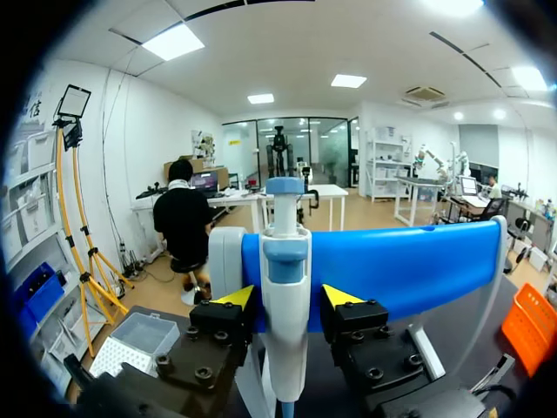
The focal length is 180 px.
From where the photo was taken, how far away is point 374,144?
12.057 ft

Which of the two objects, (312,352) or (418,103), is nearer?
(312,352)

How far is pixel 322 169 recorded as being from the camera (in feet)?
18.043

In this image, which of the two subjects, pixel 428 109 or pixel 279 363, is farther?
pixel 428 109

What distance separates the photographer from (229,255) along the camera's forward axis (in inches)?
4.00

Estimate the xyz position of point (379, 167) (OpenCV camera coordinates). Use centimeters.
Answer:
(220.6, -121.1, 392.9)

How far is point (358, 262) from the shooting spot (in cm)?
10.4

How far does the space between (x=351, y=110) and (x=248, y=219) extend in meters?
4.207

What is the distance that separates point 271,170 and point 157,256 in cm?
219.8

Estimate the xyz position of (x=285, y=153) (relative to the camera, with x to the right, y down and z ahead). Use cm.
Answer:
(-3.0, -106.8, 294.0)

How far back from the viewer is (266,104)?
4401 mm

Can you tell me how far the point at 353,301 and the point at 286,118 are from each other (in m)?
5.796

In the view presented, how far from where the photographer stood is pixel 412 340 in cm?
23.8

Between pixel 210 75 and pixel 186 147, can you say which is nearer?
pixel 210 75

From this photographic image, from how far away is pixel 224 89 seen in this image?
116.21 inches

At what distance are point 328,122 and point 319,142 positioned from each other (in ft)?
2.329

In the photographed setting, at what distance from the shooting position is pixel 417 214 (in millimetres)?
3066
